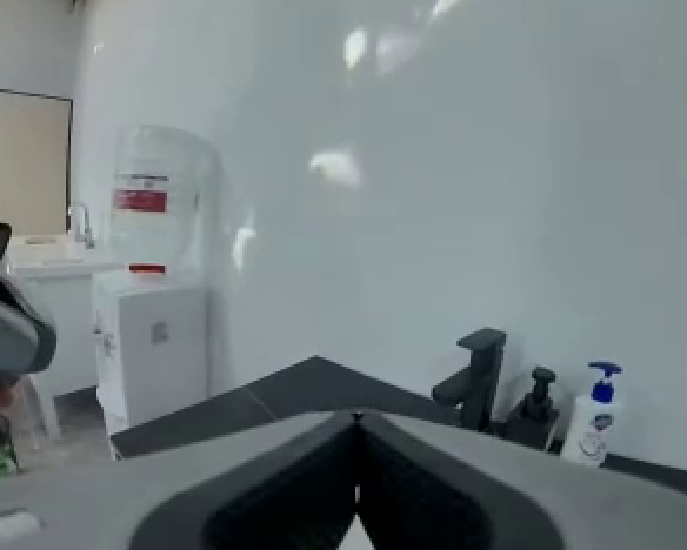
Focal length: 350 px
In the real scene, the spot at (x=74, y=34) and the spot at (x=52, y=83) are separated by 19 inches, point to point.
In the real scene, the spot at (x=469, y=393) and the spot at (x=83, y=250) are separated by 74 inches, point to point.
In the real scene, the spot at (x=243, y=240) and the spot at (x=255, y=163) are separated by 8 inches, point to point.
